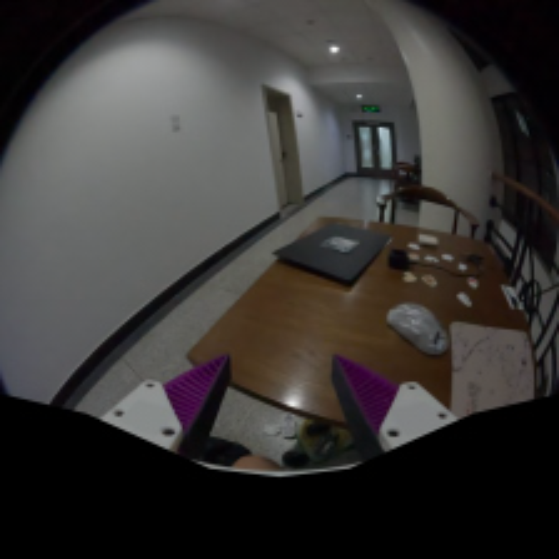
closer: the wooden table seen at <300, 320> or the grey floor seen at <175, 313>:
The wooden table.
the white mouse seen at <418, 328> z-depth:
0.29m.
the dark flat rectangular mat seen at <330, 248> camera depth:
0.58m.
